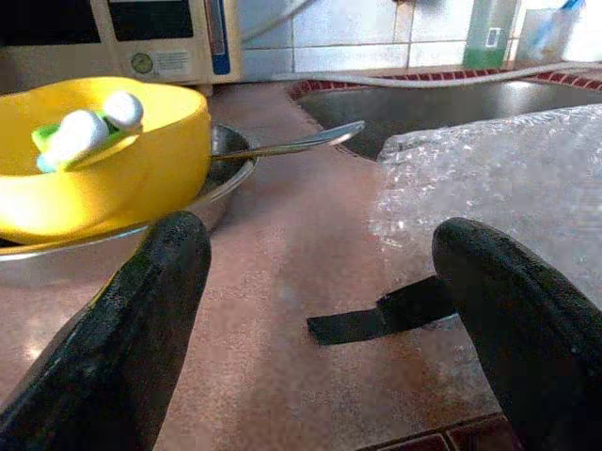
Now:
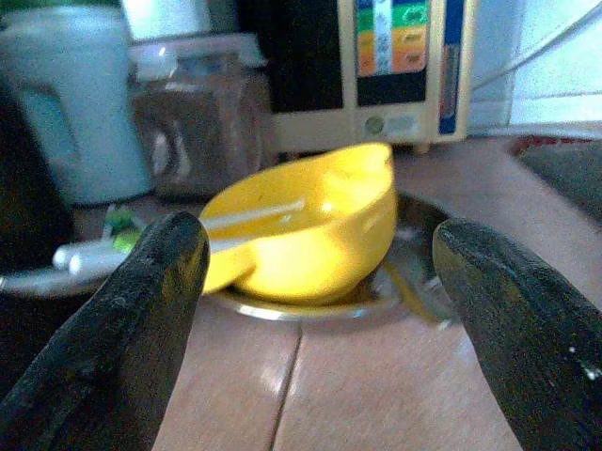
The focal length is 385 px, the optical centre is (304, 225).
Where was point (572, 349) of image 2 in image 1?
on the gripper
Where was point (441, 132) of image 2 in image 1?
[216, 71]
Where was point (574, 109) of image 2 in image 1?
[346, 58]
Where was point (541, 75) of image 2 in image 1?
[315, 24]
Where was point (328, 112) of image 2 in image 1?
[82, 46]
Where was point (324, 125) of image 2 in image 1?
[81, 63]
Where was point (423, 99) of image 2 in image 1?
[191, 34]
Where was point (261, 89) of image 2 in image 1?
out of view
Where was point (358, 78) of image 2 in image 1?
[111, 6]
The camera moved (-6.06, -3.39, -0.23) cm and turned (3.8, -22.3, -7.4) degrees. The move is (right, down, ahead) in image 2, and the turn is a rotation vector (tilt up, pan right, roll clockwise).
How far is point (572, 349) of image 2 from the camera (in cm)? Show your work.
Same point in image 1: it moves with the camera, so can't triangulate
Estimated depth ≈ 5.8 cm
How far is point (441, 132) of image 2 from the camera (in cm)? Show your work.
Same point in image 1: (216, 71)
Lens distortion: small
Corrected for the turn = (216, 71) rotated by (-3.8, 22.3, 7.4) degrees = (386, 100)
Disparity in x = 386 - 441 = -55 px
Pixels from centre = 386 - 304 = 82 px
Depth = (focal length × move right - pixels from centre × move ahead) / disparity = (385 × (-6.06) - 82 × (-0.23)) / (-55) = (-2333.1 - (-18.86)) / (-55) = -2314.24 / (-55) = 42.1 cm
